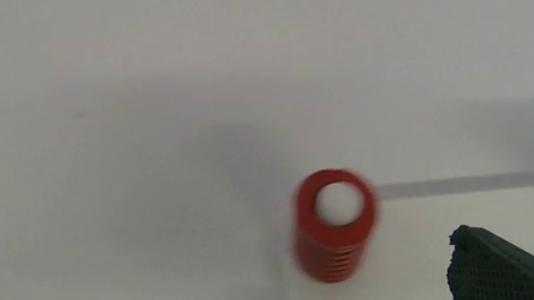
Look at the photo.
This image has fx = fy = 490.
From the lens, the red spring at <330, 250> is about seventeen centimetres away.
A gripper closing on the red spring at <330, 250> needs an opening of about three centimetres.
